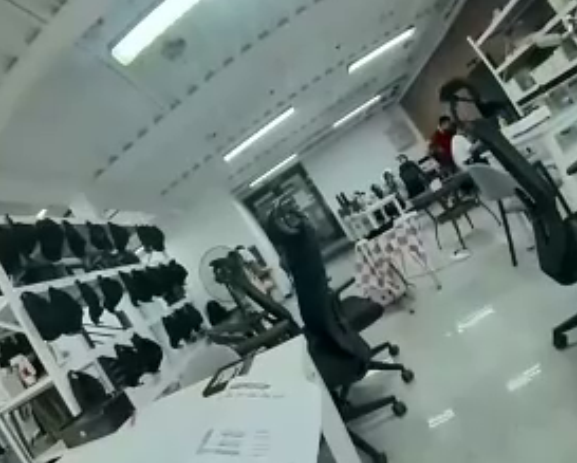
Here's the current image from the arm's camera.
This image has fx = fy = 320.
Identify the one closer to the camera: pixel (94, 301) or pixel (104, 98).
pixel (94, 301)
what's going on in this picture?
it's a tilted view of a bright workroom with black office chairs, a white table, shelves full of dark items on the left and a few people in the background.
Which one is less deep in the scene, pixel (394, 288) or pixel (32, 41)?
pixel (32, 41)
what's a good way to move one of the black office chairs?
hold it by the backrest and roll it slowly on its wheels across the smooth floor.
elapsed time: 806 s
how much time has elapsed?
806 seconds
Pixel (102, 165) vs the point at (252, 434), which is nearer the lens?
point at (252, 434)
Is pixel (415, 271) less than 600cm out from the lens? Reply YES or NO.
YES
